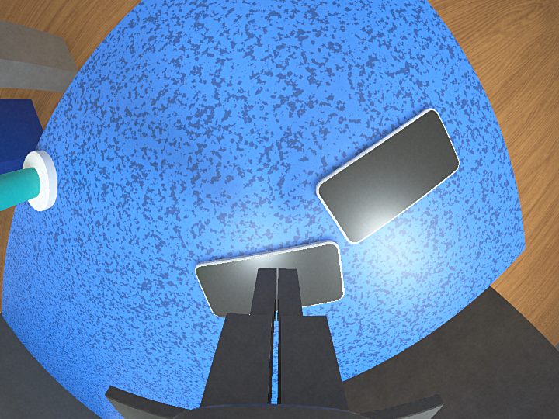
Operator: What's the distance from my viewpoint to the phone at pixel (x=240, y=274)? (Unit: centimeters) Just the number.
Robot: 24.6
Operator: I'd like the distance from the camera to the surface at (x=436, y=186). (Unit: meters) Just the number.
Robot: 0.214
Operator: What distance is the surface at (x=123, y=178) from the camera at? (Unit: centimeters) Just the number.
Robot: 22.8
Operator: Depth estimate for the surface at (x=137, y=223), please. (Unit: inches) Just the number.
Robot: 9.6
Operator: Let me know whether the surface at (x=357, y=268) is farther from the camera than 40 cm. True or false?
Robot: false
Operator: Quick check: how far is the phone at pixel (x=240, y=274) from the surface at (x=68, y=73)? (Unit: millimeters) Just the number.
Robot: 1252
